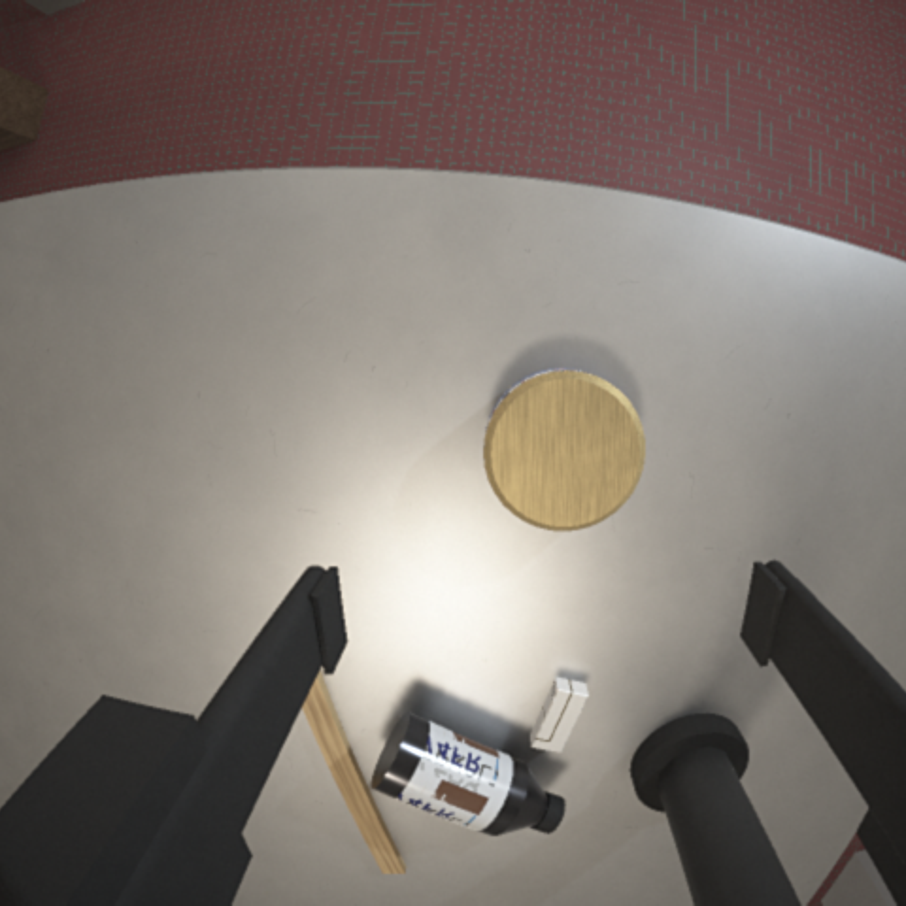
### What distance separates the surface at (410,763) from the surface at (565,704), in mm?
About 105 millimetres

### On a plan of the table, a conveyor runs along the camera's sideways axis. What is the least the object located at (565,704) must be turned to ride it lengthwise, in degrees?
About 74 deg

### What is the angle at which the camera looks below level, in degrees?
About 78 deg

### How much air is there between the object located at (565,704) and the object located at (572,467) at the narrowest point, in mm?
About 113 millimetres

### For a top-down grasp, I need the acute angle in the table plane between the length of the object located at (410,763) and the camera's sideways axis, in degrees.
About 29 deg

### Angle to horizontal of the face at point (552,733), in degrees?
About 1 deg

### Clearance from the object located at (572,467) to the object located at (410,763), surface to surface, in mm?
About 152 millimetres

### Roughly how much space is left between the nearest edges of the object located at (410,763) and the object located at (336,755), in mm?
About 25 millimetres

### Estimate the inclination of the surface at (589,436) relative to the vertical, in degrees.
About 90 deg

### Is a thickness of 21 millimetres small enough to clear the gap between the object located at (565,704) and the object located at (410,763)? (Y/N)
N

